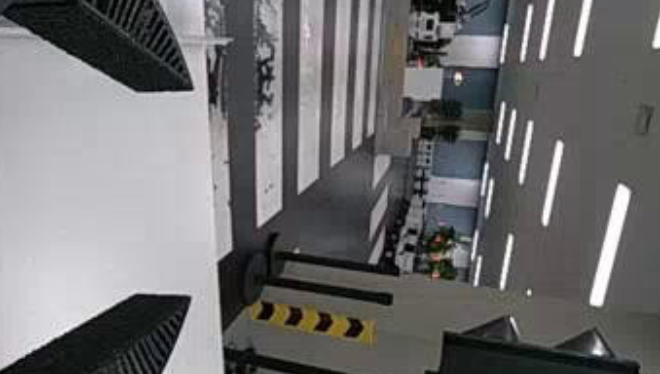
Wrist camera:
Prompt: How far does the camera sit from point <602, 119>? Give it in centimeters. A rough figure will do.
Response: 438

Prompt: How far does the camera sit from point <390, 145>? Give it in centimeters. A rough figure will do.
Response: 667

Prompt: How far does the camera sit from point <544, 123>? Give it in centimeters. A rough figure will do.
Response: 701

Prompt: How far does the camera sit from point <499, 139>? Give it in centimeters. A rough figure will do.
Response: 1157

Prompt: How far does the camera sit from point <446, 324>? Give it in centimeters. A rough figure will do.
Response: 254

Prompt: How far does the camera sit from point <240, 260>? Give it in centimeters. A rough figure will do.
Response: 249

